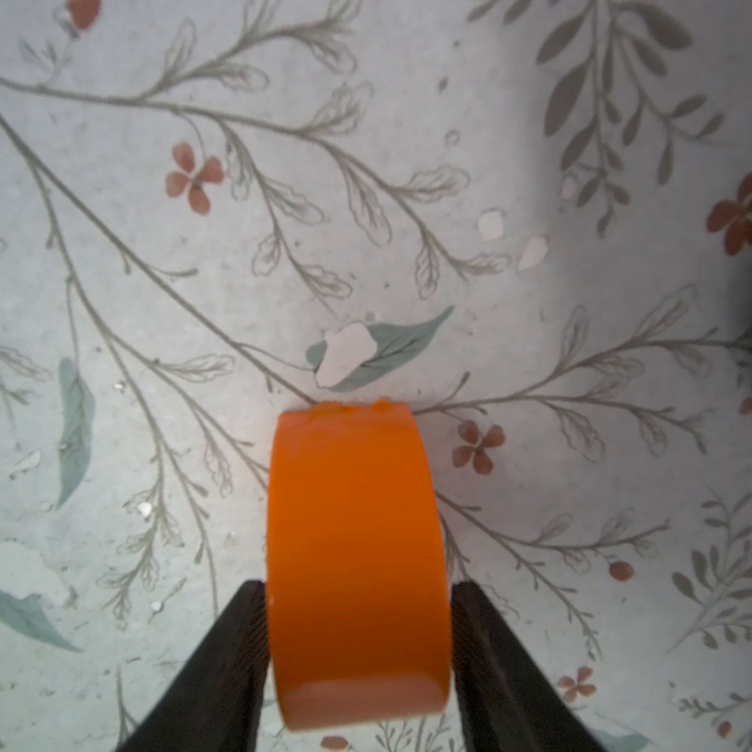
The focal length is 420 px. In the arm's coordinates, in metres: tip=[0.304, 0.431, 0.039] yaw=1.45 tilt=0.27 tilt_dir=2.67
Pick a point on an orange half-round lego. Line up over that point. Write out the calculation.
Orange half-round lego: at (356, 557)
Going straight down, the gripper lands at: (360, 608)
Offset right in the picture: about -0.003 m
Offset up in the picture: about 0.024 m
Picture right, in the arm's axes = (cos(yaw), sin(yaw)) = (cos(1.45), sin(1.45)) = (0.121, 0.993)
Picture up, in the arm's axes = (-sin(yaw), cos(yaw)) = (-0.993, 0.121)
Move = offset right * picture right + offset up * picture up = -0.003 * (0.121, 0.993) + 0.024 * (-0.993, 0.121) = (-0.024, 0.000) m
New position = tip + move = (0.304, 0.431) + (-0.024, 0.000) = (0.280, 0.431) m
Length of the move = sqrt((-0.024)^2 + 0.000^2) = 0.024 m
Lined up to begin with (within 0.02 m)? 0.024 >= 0.02, so no
